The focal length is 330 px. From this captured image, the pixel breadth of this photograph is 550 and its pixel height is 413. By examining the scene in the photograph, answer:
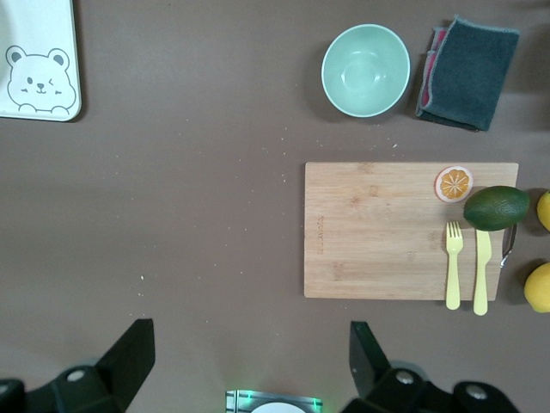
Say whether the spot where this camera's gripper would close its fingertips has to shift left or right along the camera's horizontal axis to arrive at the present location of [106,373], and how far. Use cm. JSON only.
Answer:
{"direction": "left", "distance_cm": 4.8}

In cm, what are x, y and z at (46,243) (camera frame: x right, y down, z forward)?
(-42.9, 6.5, 61.4)

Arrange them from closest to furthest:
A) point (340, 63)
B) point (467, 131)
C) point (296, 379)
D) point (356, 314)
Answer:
1. point (340, 63)
2. point (467, 131)
3. point (356, 314)
4. point (296, 379)

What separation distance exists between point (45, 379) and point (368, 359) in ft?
2.73

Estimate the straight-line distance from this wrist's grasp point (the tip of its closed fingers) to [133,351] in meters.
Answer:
0.06

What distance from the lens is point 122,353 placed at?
0.393 feet

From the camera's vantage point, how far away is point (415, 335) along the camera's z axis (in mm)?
606

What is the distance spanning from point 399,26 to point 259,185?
12.55 inches

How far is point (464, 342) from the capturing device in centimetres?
60.2

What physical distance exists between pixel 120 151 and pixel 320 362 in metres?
0.53

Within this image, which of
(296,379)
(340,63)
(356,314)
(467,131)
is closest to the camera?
(340,63)

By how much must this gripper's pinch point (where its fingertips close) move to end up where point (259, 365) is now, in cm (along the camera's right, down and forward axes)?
(-2.5, 24.8, 48.4)

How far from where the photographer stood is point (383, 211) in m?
0.54

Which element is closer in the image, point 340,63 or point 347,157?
point 340,63

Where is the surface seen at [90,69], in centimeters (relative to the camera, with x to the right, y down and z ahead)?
(-30.0, -22.3, 53.0)

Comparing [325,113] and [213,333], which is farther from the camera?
[213,333]

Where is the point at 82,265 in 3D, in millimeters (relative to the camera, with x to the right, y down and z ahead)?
(-367, 108, 621)

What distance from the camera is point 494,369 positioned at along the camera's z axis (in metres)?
0.61

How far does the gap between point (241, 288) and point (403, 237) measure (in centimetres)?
29.7

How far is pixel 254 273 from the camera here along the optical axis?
599mm

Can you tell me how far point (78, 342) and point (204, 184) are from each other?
0.43 metres

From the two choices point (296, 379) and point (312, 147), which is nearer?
point (312, 147)

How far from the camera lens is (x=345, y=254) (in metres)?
0.56

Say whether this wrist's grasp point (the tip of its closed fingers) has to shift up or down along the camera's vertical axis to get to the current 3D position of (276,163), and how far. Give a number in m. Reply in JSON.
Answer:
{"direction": "up", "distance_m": 0.133}

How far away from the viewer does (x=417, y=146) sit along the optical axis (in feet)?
1.72

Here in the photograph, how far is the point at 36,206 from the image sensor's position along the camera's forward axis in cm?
59.7

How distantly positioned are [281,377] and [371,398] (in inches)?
24.55
